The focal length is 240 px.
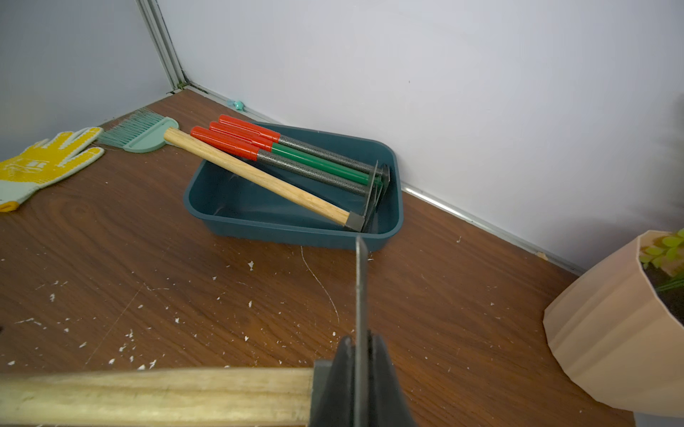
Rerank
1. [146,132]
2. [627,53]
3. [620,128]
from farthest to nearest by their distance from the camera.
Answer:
[146,132] → [620,128] → [627,53]

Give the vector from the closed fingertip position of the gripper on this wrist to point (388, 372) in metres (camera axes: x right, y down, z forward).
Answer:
(0.010, -0.005, -0.020)

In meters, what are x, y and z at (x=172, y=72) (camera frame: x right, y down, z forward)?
(-0.501, -0.368, 0.658)

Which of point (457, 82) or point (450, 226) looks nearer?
point (457, 82)

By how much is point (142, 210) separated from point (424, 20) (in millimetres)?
574

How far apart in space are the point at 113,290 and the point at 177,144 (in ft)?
0.76

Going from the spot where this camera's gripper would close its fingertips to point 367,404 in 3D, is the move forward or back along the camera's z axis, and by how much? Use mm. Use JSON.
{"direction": "back", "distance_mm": 29}

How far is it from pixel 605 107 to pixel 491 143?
0.472 feet

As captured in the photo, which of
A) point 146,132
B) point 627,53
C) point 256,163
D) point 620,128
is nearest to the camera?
point 627,53

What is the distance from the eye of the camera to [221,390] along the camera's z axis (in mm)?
120

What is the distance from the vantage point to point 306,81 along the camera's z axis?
0.53 metres

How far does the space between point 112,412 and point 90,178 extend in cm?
56.6

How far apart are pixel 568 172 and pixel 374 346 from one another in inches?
19.05

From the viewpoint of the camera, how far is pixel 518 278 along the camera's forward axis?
451 millimetres

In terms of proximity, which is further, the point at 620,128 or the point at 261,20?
the point at 261,20

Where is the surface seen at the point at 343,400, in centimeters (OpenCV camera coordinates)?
(-0.3, 4.9, 6.8)

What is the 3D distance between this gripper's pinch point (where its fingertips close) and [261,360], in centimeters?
28.9

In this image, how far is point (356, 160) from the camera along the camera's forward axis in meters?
0.54

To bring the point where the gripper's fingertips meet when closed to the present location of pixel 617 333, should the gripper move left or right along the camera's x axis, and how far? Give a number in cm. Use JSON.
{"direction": "right", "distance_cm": 31.4}

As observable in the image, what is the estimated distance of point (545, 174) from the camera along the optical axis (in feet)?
1.38

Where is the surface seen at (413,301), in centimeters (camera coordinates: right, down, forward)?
(10.0, 13.4, 39.9)

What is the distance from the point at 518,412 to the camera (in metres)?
0.32

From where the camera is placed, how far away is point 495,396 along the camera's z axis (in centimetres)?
32.9

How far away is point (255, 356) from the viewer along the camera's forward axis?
1.057ft

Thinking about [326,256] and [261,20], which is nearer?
[326,256]

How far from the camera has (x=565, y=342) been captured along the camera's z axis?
0.35 meters

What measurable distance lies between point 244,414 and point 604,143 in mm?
522
